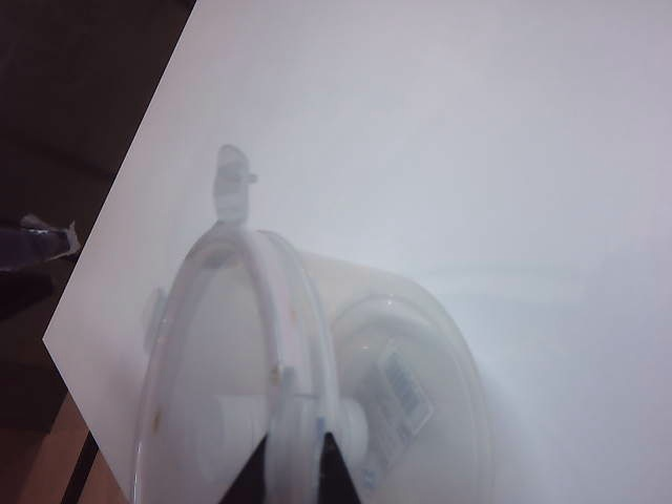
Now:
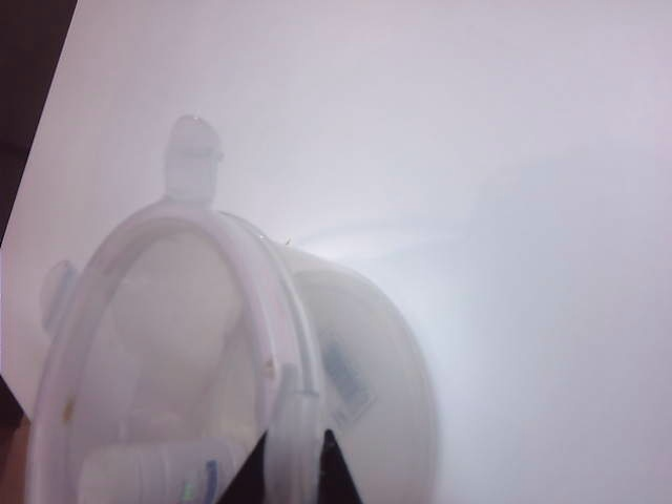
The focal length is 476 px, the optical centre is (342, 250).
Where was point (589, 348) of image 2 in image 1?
out of view
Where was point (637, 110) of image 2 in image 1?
out of view
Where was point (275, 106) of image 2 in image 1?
[374, 162]
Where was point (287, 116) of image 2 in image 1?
[385, 173]
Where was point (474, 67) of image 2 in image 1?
[585, 152]
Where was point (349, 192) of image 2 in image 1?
[446, 252]
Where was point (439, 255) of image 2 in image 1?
[540, 325]
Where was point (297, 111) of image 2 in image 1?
[397, 170]
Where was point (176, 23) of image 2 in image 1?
[279, 75]
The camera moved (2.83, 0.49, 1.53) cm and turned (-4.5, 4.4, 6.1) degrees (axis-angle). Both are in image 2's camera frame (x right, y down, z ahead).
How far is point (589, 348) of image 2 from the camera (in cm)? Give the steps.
Match in image 1: out of view, so can't triangulate
Depth by eye ~ 14.0 cm
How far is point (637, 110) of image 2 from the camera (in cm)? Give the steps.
Match in image 1: out of view, so can't triangulate
Depth by eye ~ 14.4 cm
